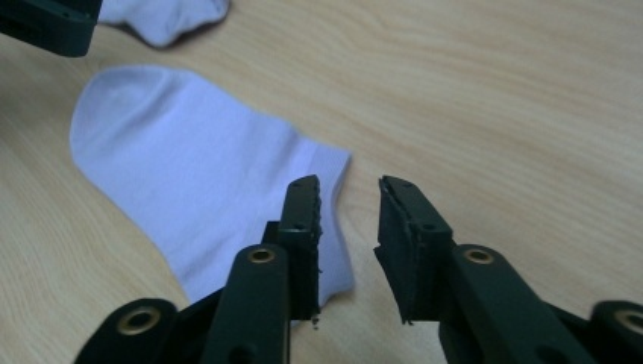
**Question:** camera to the spot at pixel (352,287) distance pls
(Unit: centimeters) Digits only.
**Answer:** 12.9

**Question:** Any idea how far the spot at pixel (446,199) is from the spot at pixel (554,328)? (Unit: centimeters) Digits only.
**Answer:** 9.7

**Question:** How far back from the lens is the spot at pixel (428,302)? (Unit: centimeters) Digits only.
**Answer:** 7.6

**Question:** Let me know the depth of the spot at pixel (231,298). (Unit: centimeters) Digits only.
**Answer:** 5.7

**Question:** Checking: how far is the spot at pixel (313,238) from the spot at pixel (428,302)? (Unit: centimeters) Digits only.
**Answer:** 3.1

**Question:** How far does the spot at pixel (288,70) lie from the point of view of this shot? (Unit: centimeters) Digits only.
**Answer:** 19.5

**Question:** the spot at pixel (554,328) or the spot at pixel (313,238) nearer to camera
**Answer:** spot at pixel (554,328)

